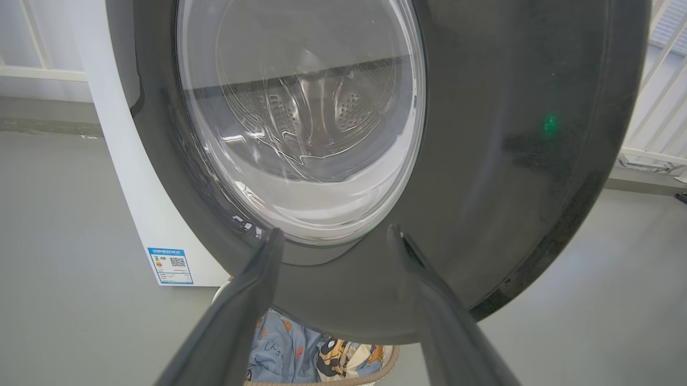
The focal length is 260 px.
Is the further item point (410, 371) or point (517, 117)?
point (410, 371)

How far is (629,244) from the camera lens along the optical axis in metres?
0.96

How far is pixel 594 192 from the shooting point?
0.387 ft

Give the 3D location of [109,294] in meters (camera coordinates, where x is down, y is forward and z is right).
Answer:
(0.213, 0.515, -0.470)

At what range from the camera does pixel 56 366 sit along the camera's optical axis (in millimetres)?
395

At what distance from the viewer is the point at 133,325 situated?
1.563 feet

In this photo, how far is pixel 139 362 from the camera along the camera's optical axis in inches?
16.80

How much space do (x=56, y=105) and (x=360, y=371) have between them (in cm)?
162.8

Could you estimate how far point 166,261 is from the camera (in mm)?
497

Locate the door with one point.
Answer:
(482,161)

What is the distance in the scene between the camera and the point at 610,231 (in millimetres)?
1016

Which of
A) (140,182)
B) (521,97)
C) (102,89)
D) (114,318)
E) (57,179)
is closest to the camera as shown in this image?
(521,97)

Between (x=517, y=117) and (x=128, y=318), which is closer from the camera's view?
(x=517, y=117)

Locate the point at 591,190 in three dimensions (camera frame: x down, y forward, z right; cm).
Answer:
(0.1, 11.8, 11.4)

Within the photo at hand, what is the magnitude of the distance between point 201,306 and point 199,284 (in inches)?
1.70

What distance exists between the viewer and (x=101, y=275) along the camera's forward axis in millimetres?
548

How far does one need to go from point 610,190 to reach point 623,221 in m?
0.35

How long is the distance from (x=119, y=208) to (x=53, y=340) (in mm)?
389
